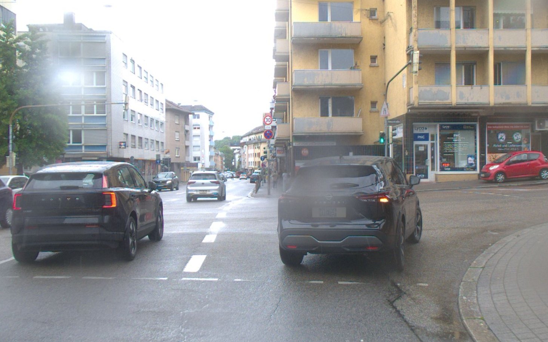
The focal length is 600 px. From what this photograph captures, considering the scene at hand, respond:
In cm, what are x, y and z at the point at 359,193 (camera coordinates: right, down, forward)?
(115, 28, 807)

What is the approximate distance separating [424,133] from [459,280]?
88.4 ft

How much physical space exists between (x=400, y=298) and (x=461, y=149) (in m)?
27.6

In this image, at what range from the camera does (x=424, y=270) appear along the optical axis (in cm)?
863

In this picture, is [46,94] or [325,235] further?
[46,94]

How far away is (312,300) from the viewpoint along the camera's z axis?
26.3 feet

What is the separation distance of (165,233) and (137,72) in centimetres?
6289

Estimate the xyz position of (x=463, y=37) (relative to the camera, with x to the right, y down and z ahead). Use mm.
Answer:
(10191, -6845, 32175)

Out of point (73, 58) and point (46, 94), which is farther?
point (73, 58)

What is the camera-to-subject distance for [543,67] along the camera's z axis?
1319 inches

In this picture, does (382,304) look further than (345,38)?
No

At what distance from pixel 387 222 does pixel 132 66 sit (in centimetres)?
6783

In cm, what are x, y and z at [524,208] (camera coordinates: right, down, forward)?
(682, 97, 1632)

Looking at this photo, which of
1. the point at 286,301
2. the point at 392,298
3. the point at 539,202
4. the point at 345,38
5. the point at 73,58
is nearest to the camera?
the point at 392,298

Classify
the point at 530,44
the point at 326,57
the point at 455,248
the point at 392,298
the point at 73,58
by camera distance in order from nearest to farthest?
the point at 392,298
the point at 455,248
the point at 530,44
the point at 326,57
the point at 73,58

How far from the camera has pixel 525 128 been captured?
34209mm

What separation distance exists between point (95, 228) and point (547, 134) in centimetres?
3135

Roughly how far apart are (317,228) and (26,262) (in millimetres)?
4069

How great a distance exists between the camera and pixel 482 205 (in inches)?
696

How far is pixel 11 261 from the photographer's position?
848 centimetres

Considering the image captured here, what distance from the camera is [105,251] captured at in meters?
8.85

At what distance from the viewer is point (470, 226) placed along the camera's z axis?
13451mm

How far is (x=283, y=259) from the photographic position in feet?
26.9
